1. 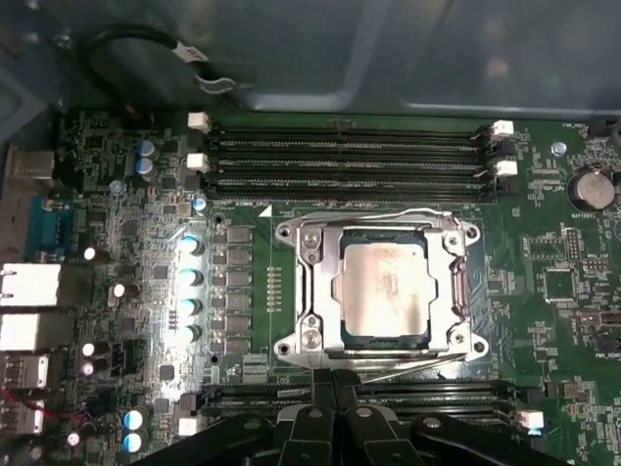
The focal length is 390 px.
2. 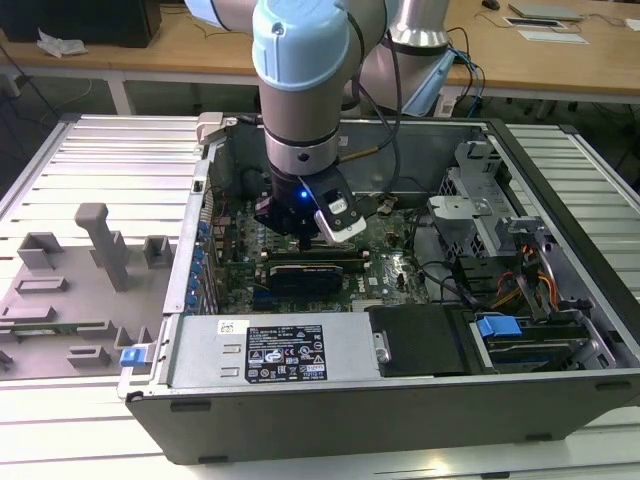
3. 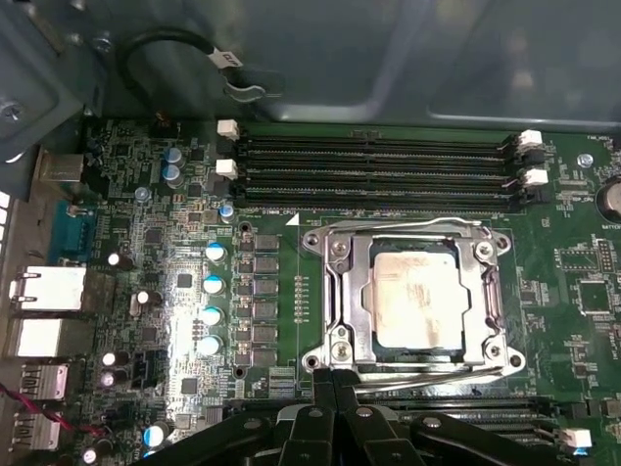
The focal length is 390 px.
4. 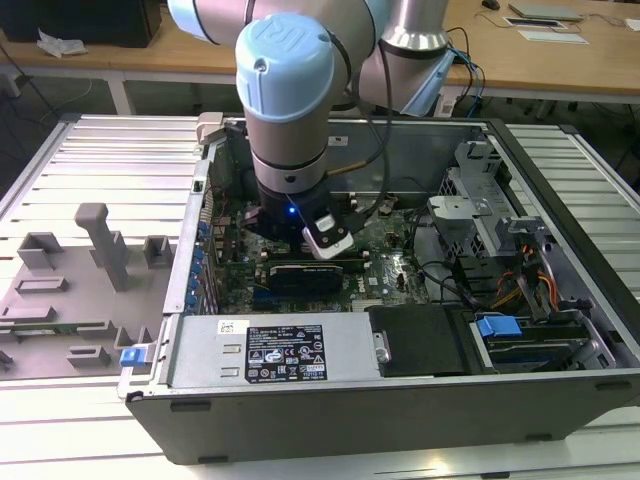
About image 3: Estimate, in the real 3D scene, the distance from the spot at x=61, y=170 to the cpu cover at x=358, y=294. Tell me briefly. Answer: Close to 13.8 cm.
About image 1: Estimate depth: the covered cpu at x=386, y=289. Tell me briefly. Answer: I'd say 18.1 cm.
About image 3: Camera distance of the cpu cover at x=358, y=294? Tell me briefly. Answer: Roughly 17.5 cm.
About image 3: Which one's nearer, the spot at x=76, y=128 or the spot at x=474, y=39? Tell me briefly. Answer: It's the spot at x=474, y=39.
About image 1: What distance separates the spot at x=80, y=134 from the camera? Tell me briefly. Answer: Roughly 19.2 cm from the viewpoint.
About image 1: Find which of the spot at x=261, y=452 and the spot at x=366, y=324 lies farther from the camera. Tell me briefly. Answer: The spot at x=366, y=324, it's more distant.
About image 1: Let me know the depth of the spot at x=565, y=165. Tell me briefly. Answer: About 20.7 cm from the camera.
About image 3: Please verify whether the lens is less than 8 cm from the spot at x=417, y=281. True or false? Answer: False.
